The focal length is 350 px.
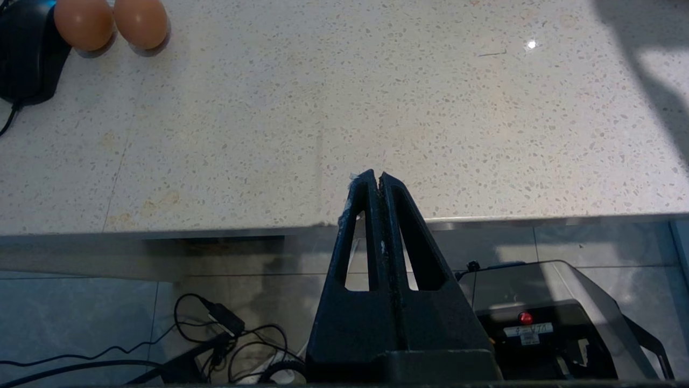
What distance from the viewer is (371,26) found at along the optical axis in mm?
335

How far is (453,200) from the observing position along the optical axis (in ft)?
0.926

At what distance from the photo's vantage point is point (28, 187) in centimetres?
32.0

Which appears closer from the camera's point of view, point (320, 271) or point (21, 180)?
point (21, 180)

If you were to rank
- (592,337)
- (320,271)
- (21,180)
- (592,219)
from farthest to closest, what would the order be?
(320,271)
(592,337)
(21,180)
(592,219)

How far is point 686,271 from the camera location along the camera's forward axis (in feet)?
3.398

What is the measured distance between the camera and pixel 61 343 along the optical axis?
44.54 inches

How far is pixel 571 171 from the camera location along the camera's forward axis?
0.282 metres

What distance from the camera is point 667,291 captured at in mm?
1038

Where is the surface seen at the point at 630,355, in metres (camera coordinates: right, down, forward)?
(0.643, 0.359, 0.776)

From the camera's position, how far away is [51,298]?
3.867 feet

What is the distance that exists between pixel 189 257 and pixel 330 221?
1.045 metres

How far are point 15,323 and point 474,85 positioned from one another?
5.192ft

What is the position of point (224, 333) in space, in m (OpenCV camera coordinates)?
(-0.375, 0.423, 1.071)

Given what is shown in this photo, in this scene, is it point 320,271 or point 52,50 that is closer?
point 52,50

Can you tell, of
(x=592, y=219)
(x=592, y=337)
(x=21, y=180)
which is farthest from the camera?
(x=592, y=337)

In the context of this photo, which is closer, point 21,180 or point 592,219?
point 592,219

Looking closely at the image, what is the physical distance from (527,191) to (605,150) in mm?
75

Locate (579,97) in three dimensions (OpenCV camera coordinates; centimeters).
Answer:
(20.3, -8.6, 29.8)

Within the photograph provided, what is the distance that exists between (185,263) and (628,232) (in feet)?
4.722

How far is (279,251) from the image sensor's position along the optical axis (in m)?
1.163

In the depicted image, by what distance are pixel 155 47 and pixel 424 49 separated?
26.8 centimetres

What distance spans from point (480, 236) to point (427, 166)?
910mm
